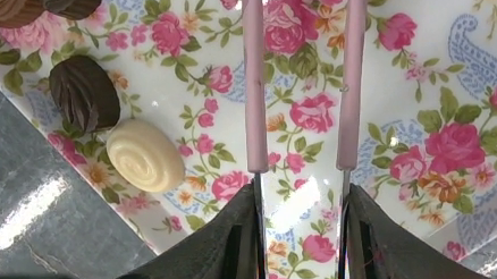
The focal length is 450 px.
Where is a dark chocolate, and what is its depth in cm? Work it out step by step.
Location: (85, 98)
Edges: (67, 60), (101, 128)
Size in pixels = √((101 − 67)² + (128 − 60)²) = 76 px
Physical size ≈ 3.3 cm
Distance = focal length × physical size ÷ size in pixels = 450 × 3.3 ÷ 76 = 19.5 cm
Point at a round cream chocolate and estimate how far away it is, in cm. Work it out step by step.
Location: (143, 154)
Edges: (115, 127), (174, 186)
Size in pixels = √((174 − 115)² + (186 − 127)²) = 83 px
Physical size ≈ 3.7 cm
Distance = focal length × physical size ÷ size in pixels = 450 × 3.7 ÷ 83 = 20.1 cm
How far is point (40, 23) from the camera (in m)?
0.200
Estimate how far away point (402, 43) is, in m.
0.186
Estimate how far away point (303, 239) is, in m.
0.213
